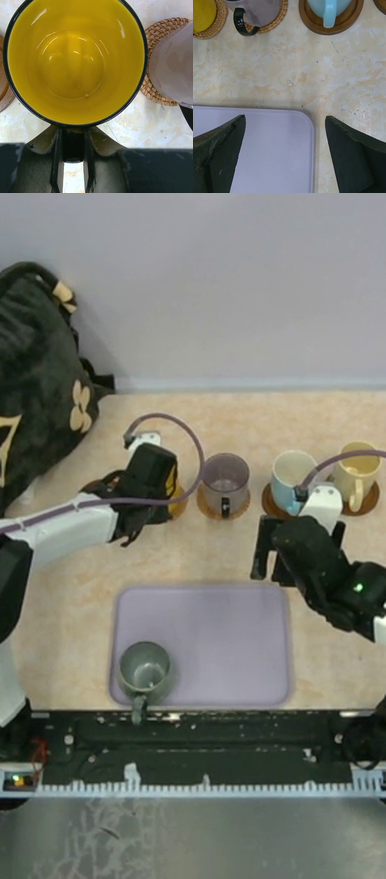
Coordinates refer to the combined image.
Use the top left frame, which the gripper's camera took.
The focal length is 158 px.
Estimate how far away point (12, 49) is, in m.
0.094
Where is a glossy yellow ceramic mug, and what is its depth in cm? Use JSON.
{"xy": [75, 60], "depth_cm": 15.8}
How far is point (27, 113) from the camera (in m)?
0.190
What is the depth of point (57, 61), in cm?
15.2
